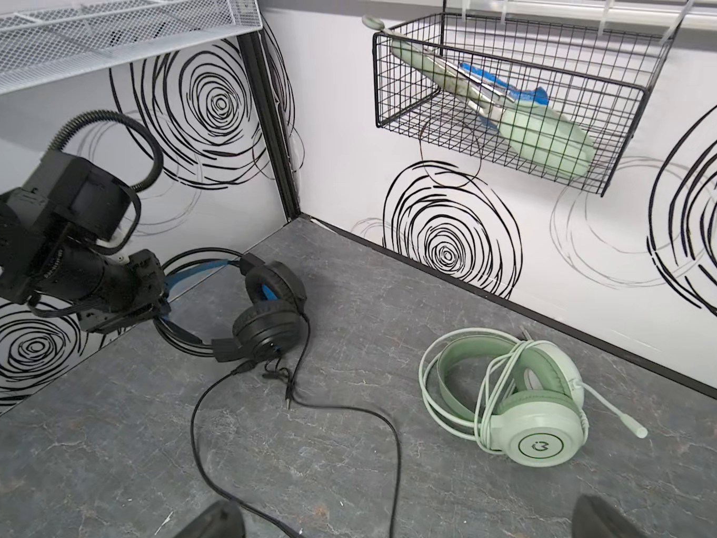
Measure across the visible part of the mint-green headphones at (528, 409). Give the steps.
Real size ~ 14.8 cm
Edges: (511, 458), (553, 343)
Size in the image = sqrt((553 - 511)**2 + (458 - 343)**2) = 122 px
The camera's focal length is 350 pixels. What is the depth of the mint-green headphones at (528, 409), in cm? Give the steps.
Distance = focal length * real size / size in the image = 350 * 14.8 / 122 = 42.5 cm
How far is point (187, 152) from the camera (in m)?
0.663
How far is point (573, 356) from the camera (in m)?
0.576
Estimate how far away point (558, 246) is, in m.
0.585
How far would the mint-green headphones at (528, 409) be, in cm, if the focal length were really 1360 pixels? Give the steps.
Distance = focal length * real size / size in the image = 1360 * 14.8 / 122 = 165.0 cm
